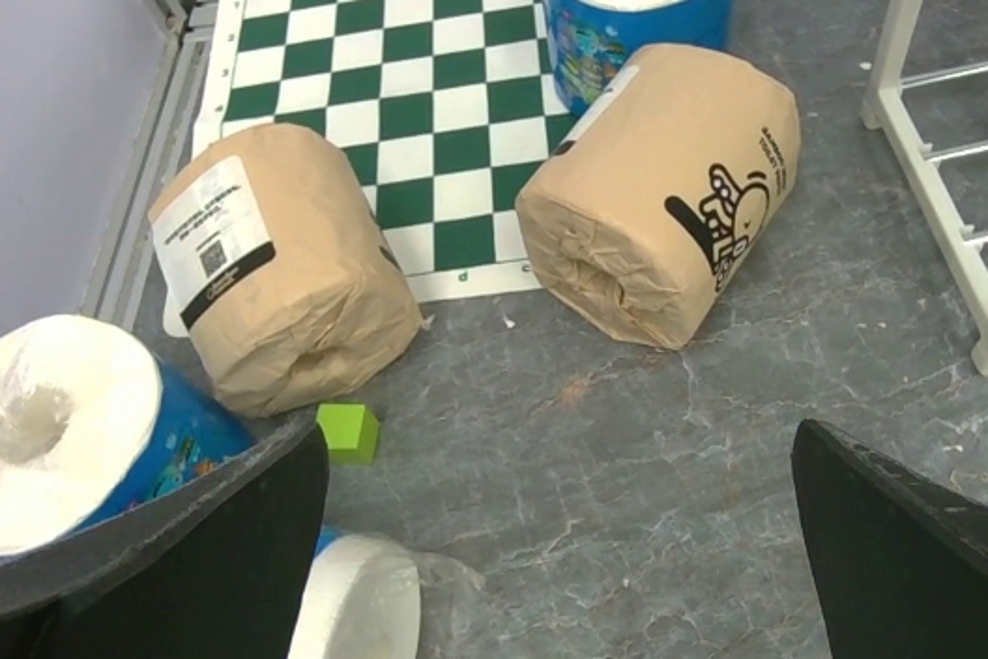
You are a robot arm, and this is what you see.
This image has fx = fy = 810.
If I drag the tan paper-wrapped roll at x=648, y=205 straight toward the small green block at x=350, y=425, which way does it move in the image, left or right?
Left.
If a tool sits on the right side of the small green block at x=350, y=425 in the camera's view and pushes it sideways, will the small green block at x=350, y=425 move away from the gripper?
Yes.
